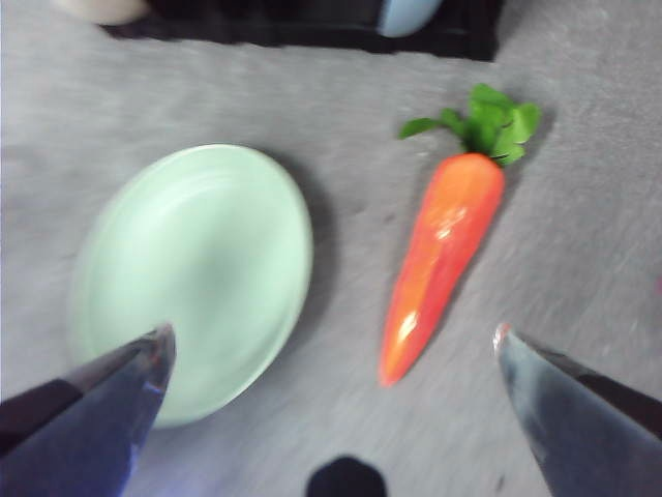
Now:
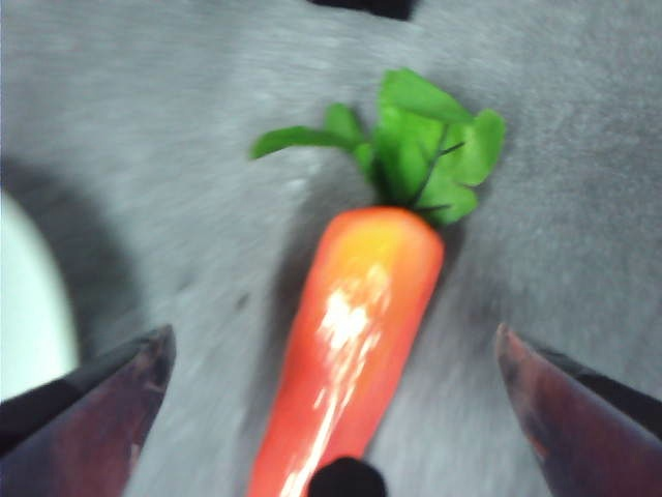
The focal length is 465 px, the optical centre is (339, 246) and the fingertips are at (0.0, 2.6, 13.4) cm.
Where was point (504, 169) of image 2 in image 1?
[546, 140]
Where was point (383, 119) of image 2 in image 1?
[472, 113]
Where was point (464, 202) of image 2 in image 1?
[516, 153]
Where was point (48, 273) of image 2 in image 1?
[297, 195]
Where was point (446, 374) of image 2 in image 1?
[505, 252]
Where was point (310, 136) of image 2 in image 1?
[430, 124]
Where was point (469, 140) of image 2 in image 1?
[517, 118]
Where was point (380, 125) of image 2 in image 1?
[470, 116]
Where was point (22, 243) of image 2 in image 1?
[282, 179]
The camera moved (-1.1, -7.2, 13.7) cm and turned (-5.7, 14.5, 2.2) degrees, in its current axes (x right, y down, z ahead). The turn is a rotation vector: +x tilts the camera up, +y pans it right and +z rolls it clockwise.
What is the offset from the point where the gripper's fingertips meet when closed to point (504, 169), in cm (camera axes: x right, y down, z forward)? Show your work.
In image 1: (546, 140)
Lens distortion: small
Corrected for the turn = (546, 140) rotated by (5.7, -14.5, -2.2) degrees = (416, 94)
Shift in x = 416 - 504 = -88 px
Pixels from centre = 416 - 339 = 77 px
Depth = (focal length × move right - pixels from centre × move ahead) / shift = (465 × (-1.1) - 77 × 13.7) / (-88) = (-511.5 - 1054.9) / (-88) = -1566.4 / (-88) = 17.8 cm
Right of the camera = (x - centre x) × depth / focal length = (504 - 339) × 17.8 / 465 = 6.3 cm
Down from the camera = (y - centre y) × depth / focal length = (169 - 246) × 17.8 / 465 = -2.9 cm
From the fingertips = (right, down, depth) - fingertips = (6.3, -2.9, 17.8) - (0.0, 2.6, 13.4) = (6.3, -5.5, 4.4) cm
Between the fingers? no
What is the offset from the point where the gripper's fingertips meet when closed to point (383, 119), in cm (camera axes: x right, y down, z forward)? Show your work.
In image 1: (472, 113)
Lens distortion: small
Corrected for the turn = (472, 113) rotated by (5.7, -14.5, -2.2) degrees = (347, 64)
Shift in y = 64 - 119 = -55 px
Pixels from centre = 64 - 246 = -182 px
Depth = (focal length × move down - pixels from centre × move ahead) / shift = (465 × (-7.2) - (-182) × 13.7) / (-55) = (-3348 - (-2493.4)) / (-55) = -854.6 / (-55) = 15.5 cm
Right of the camera = (x - centre x) × depth / focal length = (383 - 339) × 15.5 / 465 = 1.5 cm
Down from the camera = (y - centre y) × depth / focal length = (119 - 246) × 15.5 / 465 = -4.2 cm
From the fingertips = (right, down, depth) - fingertips = (1.5, -4.2, 15.5) - (0.0, 2.6, 13.4) = (1.5, -6.8, 2.1) cm
Between the fingers? no
